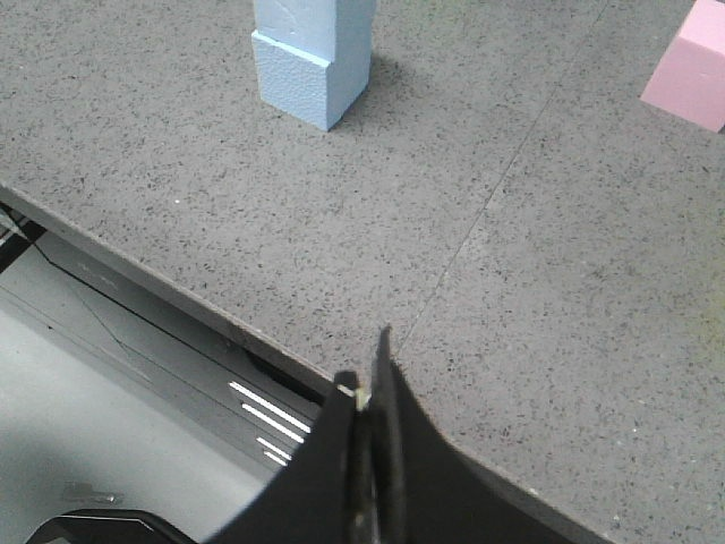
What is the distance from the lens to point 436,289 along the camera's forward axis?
0.349 meters

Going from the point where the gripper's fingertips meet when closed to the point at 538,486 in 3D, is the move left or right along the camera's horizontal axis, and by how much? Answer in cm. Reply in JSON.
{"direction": "right", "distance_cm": 9.1}

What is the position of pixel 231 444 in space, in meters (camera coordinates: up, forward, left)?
(-0.376, 1.134, 0.257)

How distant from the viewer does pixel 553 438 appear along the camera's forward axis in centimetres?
30.6

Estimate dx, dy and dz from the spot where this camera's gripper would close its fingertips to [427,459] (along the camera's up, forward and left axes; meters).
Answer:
(0.004, -0.037, -0.007)

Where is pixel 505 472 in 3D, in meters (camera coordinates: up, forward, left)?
(-0.112, 0.296, -0.077)

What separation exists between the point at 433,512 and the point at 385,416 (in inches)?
1.04

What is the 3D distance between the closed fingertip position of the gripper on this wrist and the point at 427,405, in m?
0.205

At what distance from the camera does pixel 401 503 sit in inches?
2.73

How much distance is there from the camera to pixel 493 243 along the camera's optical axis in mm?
369

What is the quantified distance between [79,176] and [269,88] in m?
0.144

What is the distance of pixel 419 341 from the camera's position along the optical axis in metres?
0.331

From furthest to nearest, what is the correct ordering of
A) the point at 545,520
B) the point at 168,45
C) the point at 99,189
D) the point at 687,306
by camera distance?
the point at 168,45 → the point at 99,189 → the point at 687,306 → the point at 545,520

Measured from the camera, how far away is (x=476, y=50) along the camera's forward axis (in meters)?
0.465

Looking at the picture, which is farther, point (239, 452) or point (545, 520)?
point (239, 452)

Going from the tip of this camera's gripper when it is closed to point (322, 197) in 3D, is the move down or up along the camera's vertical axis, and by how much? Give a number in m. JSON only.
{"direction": "up", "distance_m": 0.074}

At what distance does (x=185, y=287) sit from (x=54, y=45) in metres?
0.249

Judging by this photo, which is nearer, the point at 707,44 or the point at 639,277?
the point at 639,277

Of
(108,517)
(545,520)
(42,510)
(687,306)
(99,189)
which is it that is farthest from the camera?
(42,510)

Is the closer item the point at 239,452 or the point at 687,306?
the point at 687,306

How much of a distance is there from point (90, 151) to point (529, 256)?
30.8 cm

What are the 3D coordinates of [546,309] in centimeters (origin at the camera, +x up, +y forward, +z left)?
(-3.1, 34.5, -11.6)

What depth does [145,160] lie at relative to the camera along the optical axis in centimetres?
39.0

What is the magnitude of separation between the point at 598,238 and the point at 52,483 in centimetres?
117.9

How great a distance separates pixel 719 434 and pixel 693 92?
9.77 inches

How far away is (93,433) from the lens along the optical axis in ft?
3.891

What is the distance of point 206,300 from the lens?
1.109 ft
